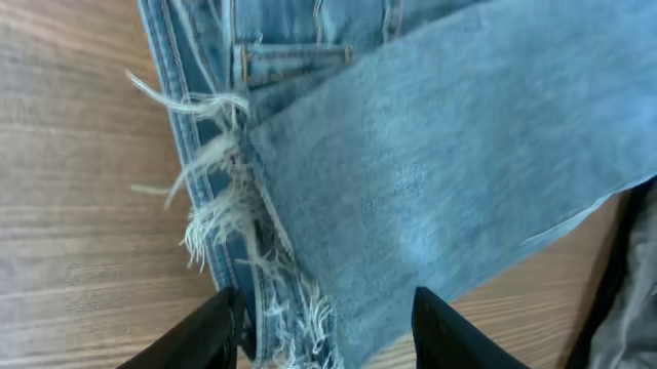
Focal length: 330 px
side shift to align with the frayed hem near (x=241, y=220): left by 39 mm
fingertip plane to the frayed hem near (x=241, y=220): 56 mm
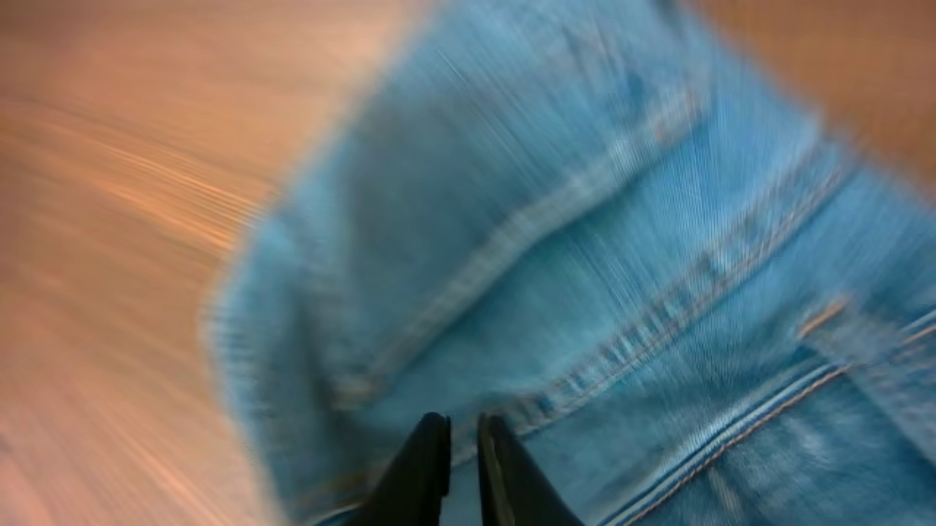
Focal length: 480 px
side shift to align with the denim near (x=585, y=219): right by 45 mm
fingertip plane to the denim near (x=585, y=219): 94 mm
